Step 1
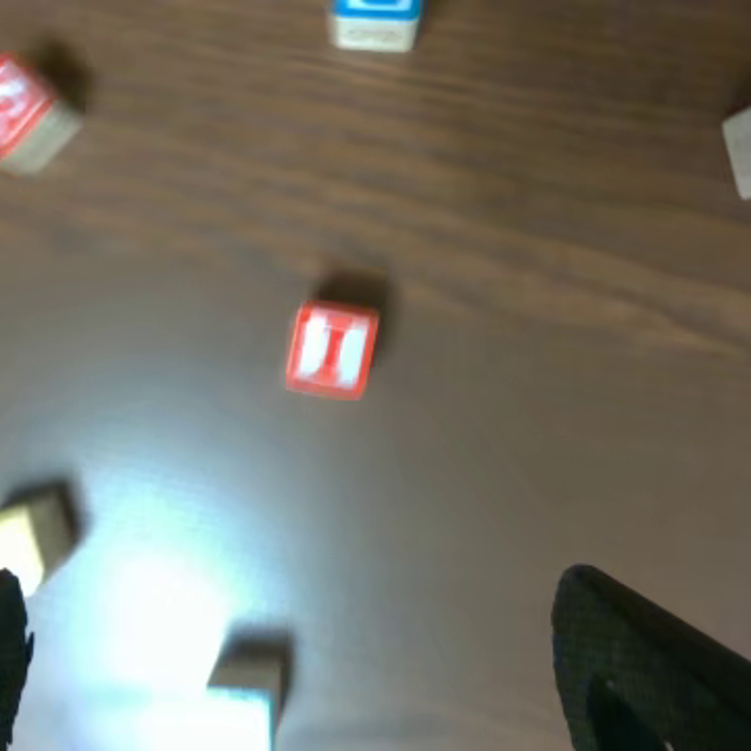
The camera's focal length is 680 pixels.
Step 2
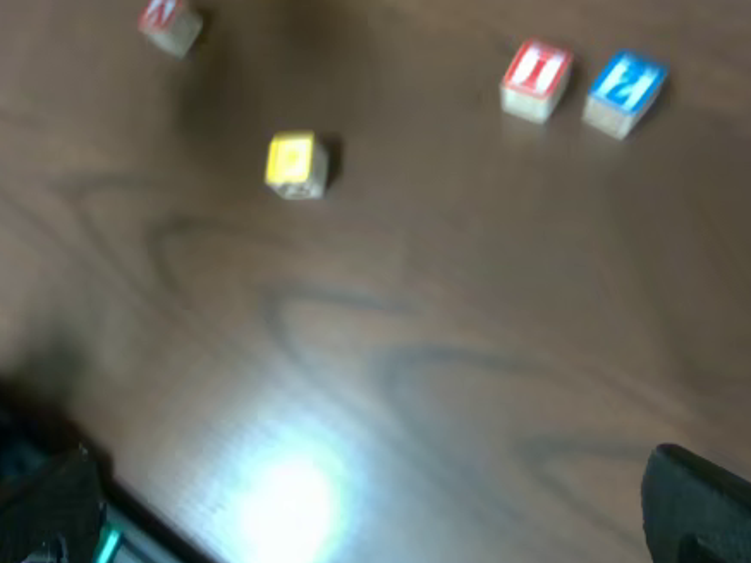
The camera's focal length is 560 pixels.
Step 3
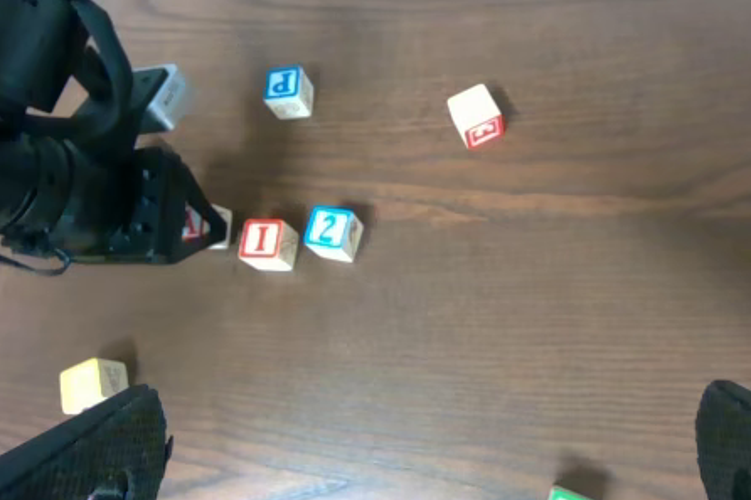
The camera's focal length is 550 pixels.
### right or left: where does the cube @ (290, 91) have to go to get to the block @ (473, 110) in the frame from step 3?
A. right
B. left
A

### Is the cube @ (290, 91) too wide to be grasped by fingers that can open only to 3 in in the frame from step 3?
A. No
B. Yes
A

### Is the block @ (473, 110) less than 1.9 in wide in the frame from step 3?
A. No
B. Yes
B

